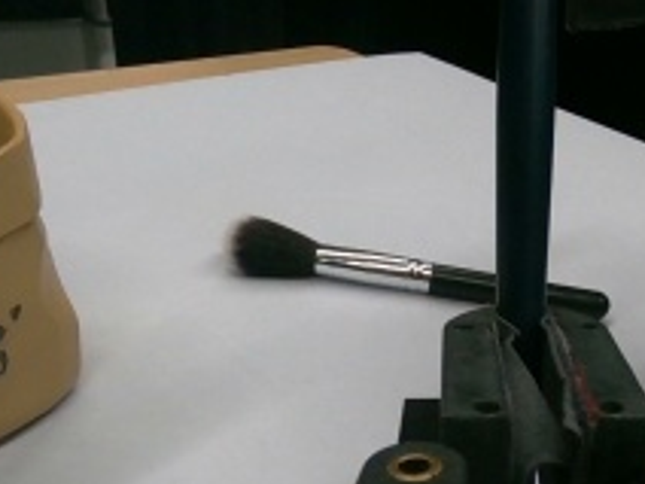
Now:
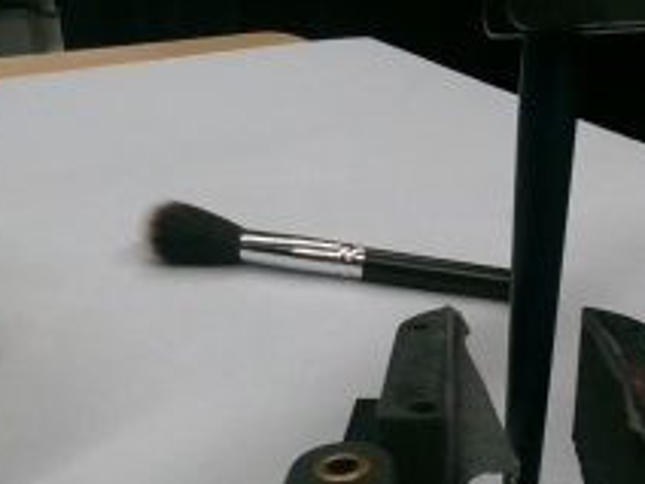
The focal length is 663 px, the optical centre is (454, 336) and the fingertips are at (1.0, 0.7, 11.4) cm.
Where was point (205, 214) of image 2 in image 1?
[283, 229]
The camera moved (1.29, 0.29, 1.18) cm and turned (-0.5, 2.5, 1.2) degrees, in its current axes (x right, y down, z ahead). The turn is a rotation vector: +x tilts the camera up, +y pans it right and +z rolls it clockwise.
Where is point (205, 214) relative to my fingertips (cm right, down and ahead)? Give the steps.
Same point in image 1: (283, 229)
Lens distortion: small
Without the rotation = (283, 229) rotated by (0.5, -2.5, -1.2) degrees = (249, 226)
Disparity in x = 249 - 205 = 44 px
Pixels from centre = 249 - 454 = -205 px
Depth = (focal length * move right - pixels from centre * move ahead) / disparity = (663 * 1.29 - (-205) * 1.18) / 44 = (855.27 - (-241.9)) / 44 = 1097.17 / 44 = 24.9 cm
Right of the camera = (x - centre x) * depth / focal length = (205 - 454) * 24.9 / 663 = -9.4 cm
Down from the camera = (y - centre y) * depth / focal length = (214 - 336) * 24.9 / 663 = -4.6 cm
From the fingertips = (right, down, depth) - fingertips = (-9.4, -4.6, 24.9) - (1.0, 0.7, 11.4) = (-10.4, -5.3, 13.5) cm
Between the fingers? no
